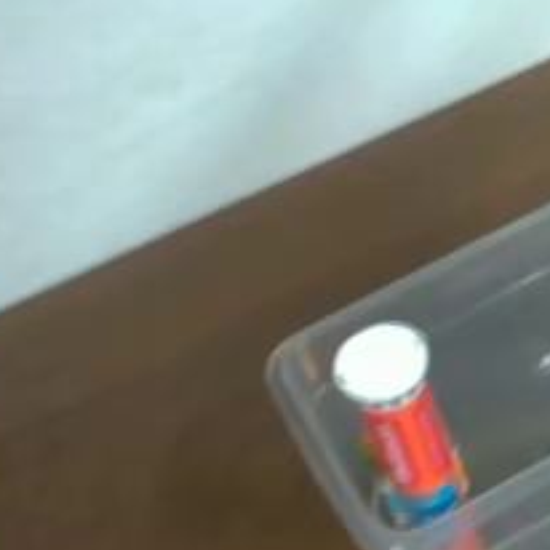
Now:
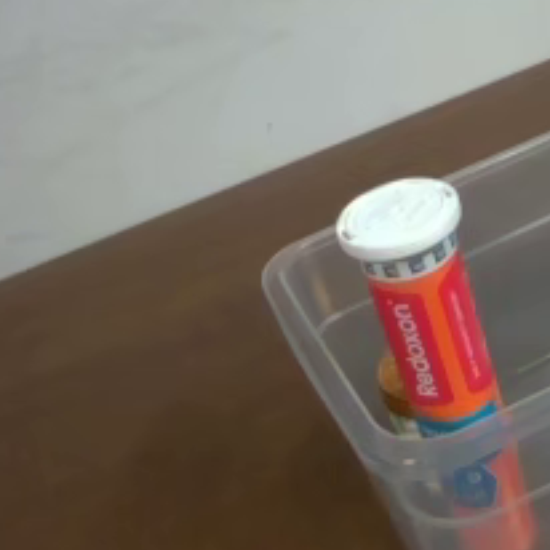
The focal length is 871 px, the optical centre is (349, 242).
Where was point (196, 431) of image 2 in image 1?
[205, 462]
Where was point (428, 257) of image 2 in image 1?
[404, 396]
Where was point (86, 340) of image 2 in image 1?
[96, 372]
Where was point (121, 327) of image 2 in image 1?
[126, 359]
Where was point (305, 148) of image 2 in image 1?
[275, 173]
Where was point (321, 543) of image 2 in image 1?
out of view
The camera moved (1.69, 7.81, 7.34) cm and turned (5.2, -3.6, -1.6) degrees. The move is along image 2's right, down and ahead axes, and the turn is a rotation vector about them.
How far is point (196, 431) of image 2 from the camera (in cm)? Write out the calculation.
In image 1: (205, 462)
Lens distortion: small
With the camera's turn undone = (205, 462) rotated by (-5.2, 3.6, 1.6) degrees = (250, 543)
Disparity in y = 543 - 431 = 112 px
Pixels from centre = 543 - 242 = 301 px
Depth = (focal length * move down - pixels from centre * move ahead) / disparity = (871 * 7.81 - 301 * 7.34) / 112 = (6802.51 - 2209.34) / 112 = 4593.17 / 112 = 41.0 cm
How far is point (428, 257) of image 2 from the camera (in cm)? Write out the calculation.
In image 1: (404, 396)
Lens distortion: small
With the camera's turn undone = (404, 396) rotated by (-5.2, 3.6, 1.6) degrees = (455, 483)
Disparity in y = 483 - 257 = 226 px
Pixels from centre = 483 - 242 = 241 px
Depth = (focal length * move down - pixels from centre * move ahead) / disparity = (871 * 7.81 - 241 * 7.34) / 226 = (6802.51 - 1768.94) / 226 = 5033.57 / 226 = 22.3 cm
